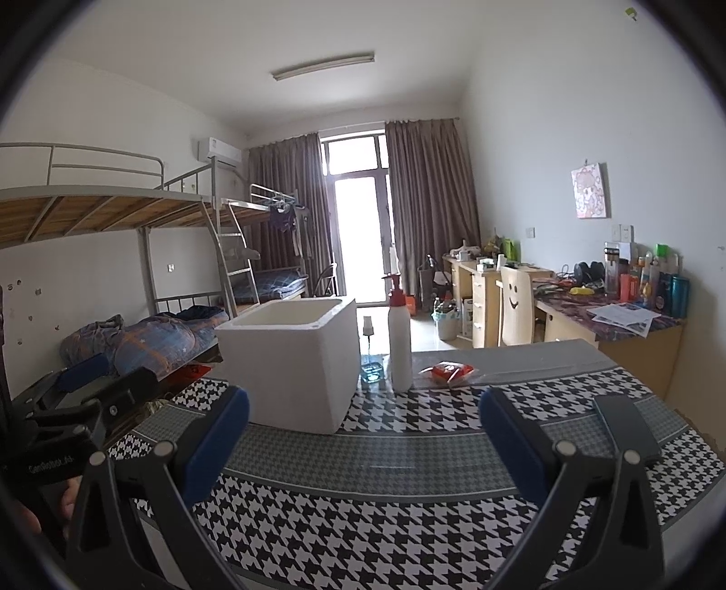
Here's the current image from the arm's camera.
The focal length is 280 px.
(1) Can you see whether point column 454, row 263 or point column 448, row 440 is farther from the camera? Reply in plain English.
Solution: That's point column 454, row 263.
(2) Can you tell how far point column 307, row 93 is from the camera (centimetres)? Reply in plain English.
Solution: Point column 307, row 93 sits about 276.4 cm away.
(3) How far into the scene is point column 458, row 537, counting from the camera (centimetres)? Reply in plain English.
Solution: Point column 458, row 537 sits about 17.9 cm away.
